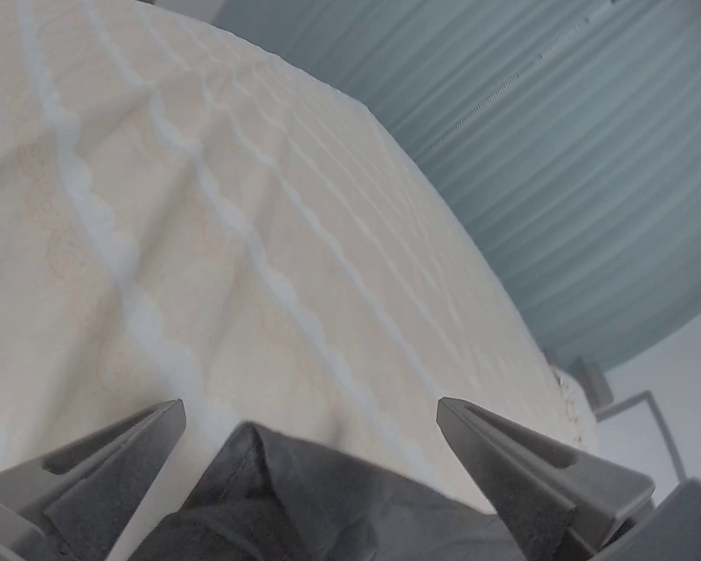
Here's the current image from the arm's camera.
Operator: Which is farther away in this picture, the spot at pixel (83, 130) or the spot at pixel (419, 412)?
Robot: the spot at pixel (419, 412)
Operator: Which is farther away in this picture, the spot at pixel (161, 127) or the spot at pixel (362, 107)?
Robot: the spot at pixel (362, 107)
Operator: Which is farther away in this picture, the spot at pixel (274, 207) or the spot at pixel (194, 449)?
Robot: the spot at pixel (274, 207)
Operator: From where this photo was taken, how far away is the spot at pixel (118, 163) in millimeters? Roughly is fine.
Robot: roughly 104 millimetres
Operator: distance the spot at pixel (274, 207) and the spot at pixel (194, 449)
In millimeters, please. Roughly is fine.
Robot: roughly 156 millimetres
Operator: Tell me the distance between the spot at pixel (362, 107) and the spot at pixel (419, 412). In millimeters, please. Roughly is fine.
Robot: roughly 1046 millimetres
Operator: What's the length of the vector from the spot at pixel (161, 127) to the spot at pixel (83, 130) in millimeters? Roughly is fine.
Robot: roughly 54 millimetres
